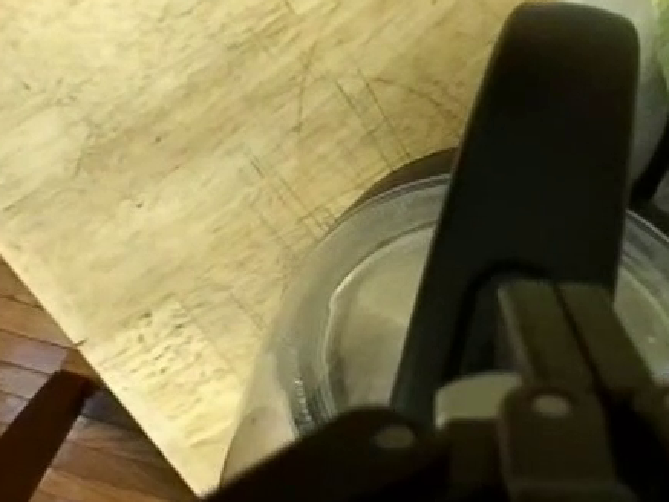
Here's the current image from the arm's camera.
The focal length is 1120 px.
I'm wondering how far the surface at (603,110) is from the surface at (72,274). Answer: 27.9 cm
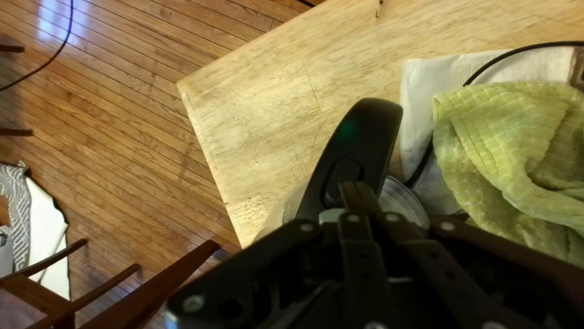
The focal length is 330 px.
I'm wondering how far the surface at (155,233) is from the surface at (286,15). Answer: 123.0 cm
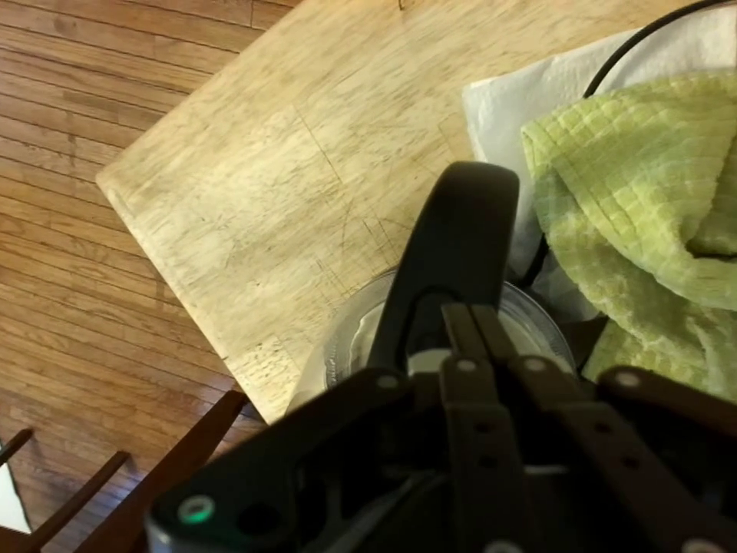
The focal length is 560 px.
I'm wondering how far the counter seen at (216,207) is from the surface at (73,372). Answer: 164.3 cm
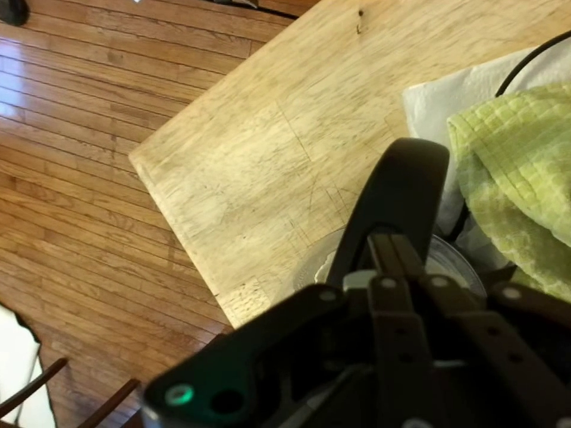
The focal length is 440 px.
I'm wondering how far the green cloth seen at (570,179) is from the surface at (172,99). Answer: 138.7 cm
